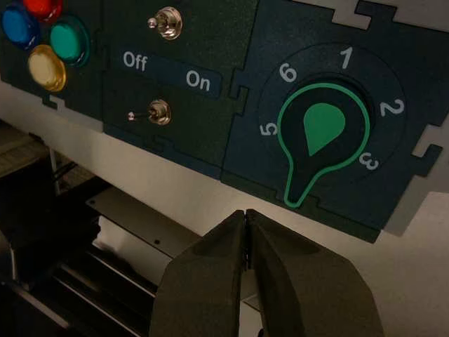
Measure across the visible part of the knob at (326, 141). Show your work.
Physical span ~ 3.9 cm
Edges: (281, 146), (369, 137)
Span in the image = sqrt((369 - 281)**2 + (146 - 137)**2) = 88 px
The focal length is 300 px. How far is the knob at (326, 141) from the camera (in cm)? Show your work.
Depth = focal length * physical span / span in the image = 300 * 3.9 / 88 = 13.3 cm
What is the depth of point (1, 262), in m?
0.34
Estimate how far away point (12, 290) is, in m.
0.37
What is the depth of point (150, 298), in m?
0.40
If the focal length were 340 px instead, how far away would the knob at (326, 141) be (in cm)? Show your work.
Depth = focal length * physical span / span in the image = 340 * 3.9 / 88 = 15.1 cm
